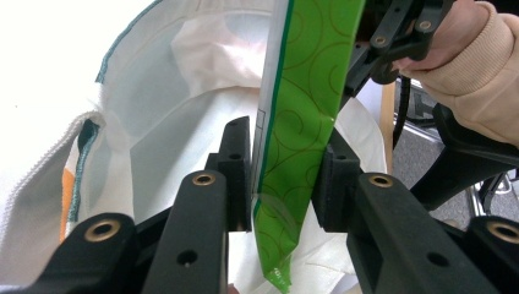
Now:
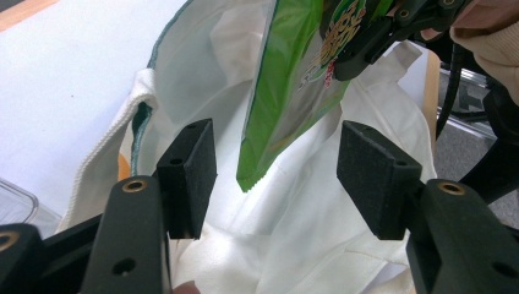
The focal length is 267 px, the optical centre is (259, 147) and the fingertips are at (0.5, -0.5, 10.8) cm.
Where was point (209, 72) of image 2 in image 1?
[171, 82]
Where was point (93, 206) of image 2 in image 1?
[31, 234]
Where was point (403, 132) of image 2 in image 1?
[360, 143]
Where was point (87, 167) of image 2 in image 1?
[21, 191]
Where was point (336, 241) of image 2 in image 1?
[298, 253]
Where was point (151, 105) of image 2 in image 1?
[97, 123]
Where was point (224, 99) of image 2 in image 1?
[187, 110]
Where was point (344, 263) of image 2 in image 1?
[304, 277]
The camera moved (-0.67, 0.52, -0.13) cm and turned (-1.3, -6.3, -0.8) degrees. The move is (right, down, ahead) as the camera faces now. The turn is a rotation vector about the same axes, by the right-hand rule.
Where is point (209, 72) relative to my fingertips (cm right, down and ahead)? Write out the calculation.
Same point in image 1: (171, 82)
Lens distortion: small
Corrected for the turn = (171, 82) rotated by (1.3, 6.3, 0.8) degrees = (203, 77)
Parallax in x = 203 - 209 = -6 px, too small to triangulate
Estimated depth ~ 27.5 cm
Right of the camera = (x - centre x) * depth / focal length = (209 - 259) * 27.5 / 267 = -5.1 cm
Down from the camera = (y - centre y) * depth / focal length = (72 - 147) * 27.5 / 267 = -7.7 cm
Offset = (right, down, depth) - fingertips = (-5.1, -7.7, 27.5) - (0.5, -0.5, 10.8) = (-5.6, -7.2, 16.7) cm
Between the fingers? no
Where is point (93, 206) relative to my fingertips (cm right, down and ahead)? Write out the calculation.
Same point in image 1: (31, 234)
Lens distortion: small
Corrected for the turn = (31, 234) rotated by (1.3, 6.3, 0.8) degrees = (78, 218)
Parallax in x = 78 - 93 = -15 px
Pixels from centre = 78 - 259 = -181 px
Depth = (focal length * move right - pixels from centre * move ahead) / parallax = (267 * (-0.67) - (-181) * (-0.13)) / (-15) = (-178.89 - 23.53) / (-15) = -202.42 / (-15) = 13.5 cm
Right of the camera = (x - centre x) * depth / focal length = (93 - 259) * 13.5 / 267 = -8.4 cm
Down from the camera = (y - centre y) * depth / focal length = (206 - 147) * 13.5 / 267 = 3.0 cm
Offset = (right, down, depth) - fingertips = (-8.4, 3.0, 13.5) - (0.5, -0.5, 10.8) = (-8.9, 3.5, 2.7) cm
Between the fingers? no
